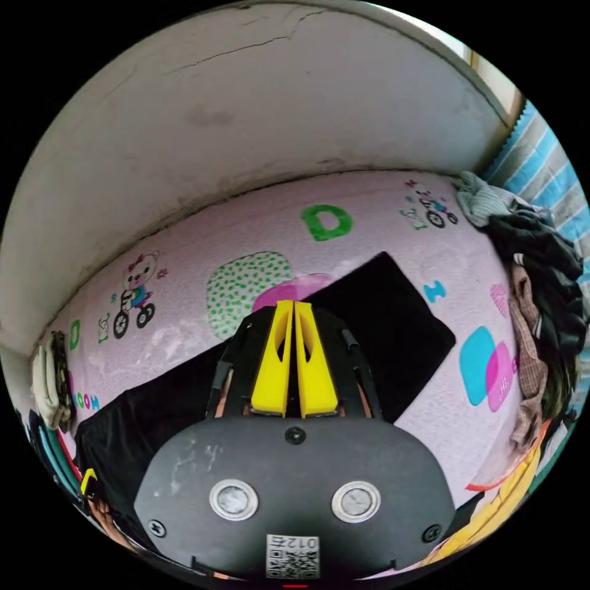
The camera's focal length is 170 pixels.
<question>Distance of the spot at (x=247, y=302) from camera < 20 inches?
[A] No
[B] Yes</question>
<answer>B</answer>
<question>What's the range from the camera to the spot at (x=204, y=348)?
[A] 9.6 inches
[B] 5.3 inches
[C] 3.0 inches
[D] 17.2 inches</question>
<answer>A</answer>
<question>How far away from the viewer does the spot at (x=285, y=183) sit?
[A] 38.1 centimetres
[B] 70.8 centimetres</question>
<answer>A</answer>
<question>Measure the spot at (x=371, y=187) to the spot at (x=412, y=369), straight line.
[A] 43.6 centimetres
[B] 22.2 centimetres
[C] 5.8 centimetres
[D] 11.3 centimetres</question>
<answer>A</answer>
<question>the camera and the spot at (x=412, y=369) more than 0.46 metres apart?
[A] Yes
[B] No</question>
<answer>B</answer>
